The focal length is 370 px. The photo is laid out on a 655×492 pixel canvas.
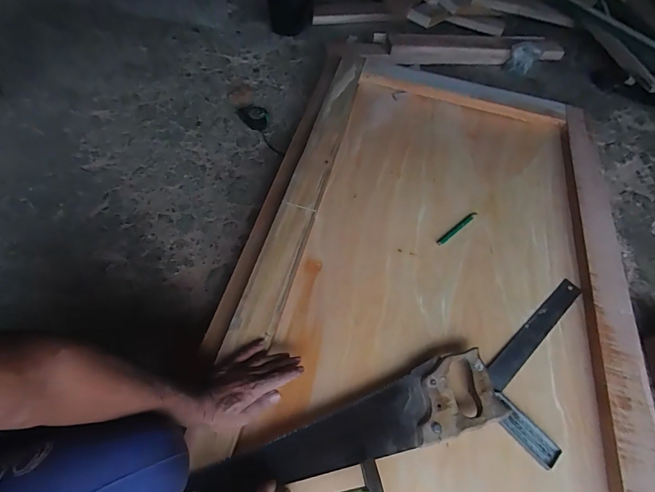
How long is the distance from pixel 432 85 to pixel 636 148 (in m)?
0.677

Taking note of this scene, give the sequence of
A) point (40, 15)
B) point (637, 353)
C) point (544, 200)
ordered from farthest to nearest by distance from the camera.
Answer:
point (40, 15)
point (544, 200)
point (637, 353)

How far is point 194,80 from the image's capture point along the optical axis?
1116 mm

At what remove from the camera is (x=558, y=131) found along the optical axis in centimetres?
104.4

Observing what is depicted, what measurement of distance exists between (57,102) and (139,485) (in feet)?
3.435

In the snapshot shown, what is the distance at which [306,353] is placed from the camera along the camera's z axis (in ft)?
2.159

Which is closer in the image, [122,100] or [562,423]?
[562,423]

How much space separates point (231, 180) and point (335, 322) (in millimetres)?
484

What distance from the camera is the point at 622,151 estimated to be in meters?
1.142

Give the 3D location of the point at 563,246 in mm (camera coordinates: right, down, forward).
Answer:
(522, 2, 825)

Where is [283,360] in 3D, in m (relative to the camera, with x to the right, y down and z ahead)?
(-0.072, 0.186, 0.604)

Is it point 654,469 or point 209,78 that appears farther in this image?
point 209,78

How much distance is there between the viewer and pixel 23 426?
350 mm

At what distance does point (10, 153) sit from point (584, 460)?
52.34 inches

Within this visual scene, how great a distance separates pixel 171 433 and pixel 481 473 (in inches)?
18.41

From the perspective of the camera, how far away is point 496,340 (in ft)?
2.308

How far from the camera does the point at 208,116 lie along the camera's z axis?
3.407 ft

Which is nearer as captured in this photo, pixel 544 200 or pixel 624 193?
pixel 544 200

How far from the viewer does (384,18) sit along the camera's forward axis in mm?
1411

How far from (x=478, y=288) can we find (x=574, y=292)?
0.201m

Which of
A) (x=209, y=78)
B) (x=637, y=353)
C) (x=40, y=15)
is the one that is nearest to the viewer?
(x=637, y=353)

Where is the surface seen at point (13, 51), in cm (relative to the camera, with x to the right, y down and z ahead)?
(-94.0, -58.3, 111.8)

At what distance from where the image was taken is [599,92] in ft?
4.313
